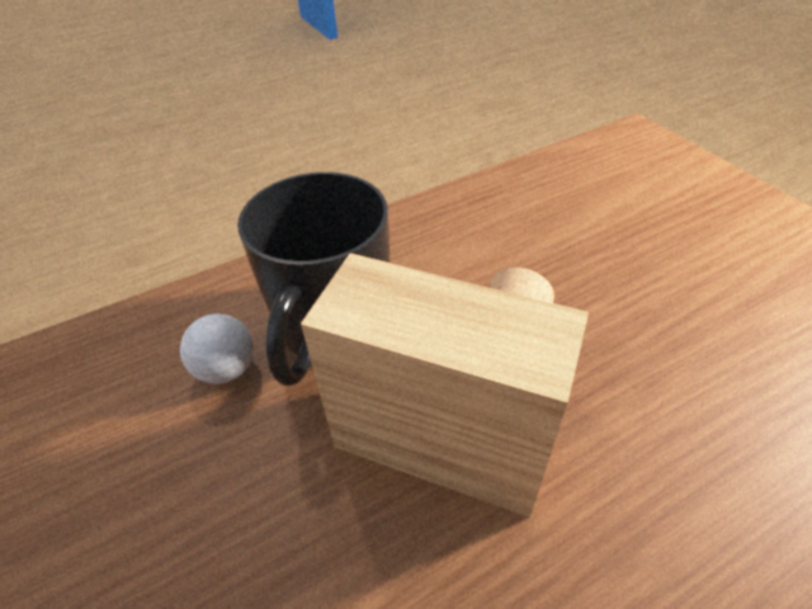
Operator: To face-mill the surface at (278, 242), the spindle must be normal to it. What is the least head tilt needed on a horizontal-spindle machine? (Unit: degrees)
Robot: 3 degrees
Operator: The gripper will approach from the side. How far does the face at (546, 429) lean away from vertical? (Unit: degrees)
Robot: 0 degrees
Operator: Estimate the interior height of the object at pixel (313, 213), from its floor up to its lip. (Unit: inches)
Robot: 3.4 inches
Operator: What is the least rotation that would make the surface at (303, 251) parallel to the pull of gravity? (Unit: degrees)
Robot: 4 degrees
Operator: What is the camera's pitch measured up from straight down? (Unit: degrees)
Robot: 43 degrees
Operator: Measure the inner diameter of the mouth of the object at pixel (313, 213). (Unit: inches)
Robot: 3.2 inches
